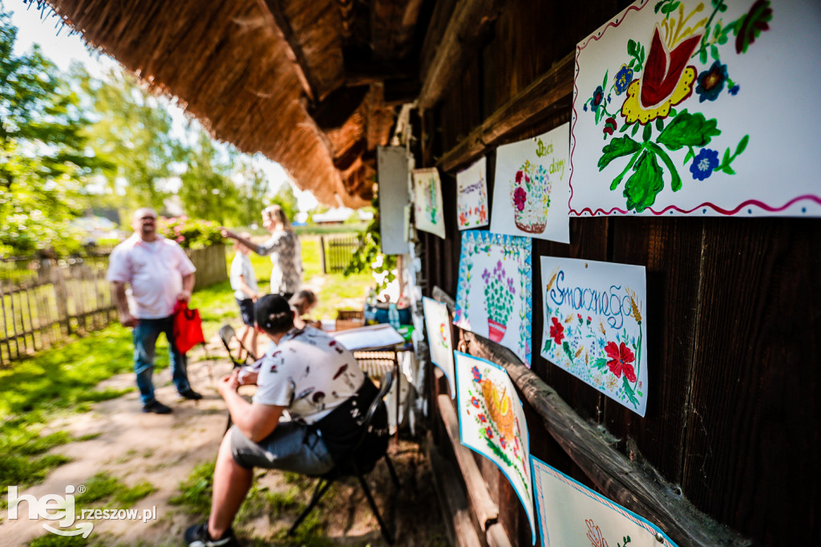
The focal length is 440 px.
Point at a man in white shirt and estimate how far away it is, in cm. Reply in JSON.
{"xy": [151, 301], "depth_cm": 370.1}
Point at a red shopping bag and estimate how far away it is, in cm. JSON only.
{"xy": [187, 328], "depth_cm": 390.4}
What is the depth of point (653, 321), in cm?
103.6
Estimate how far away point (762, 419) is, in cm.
86.3
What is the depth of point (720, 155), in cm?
84.4
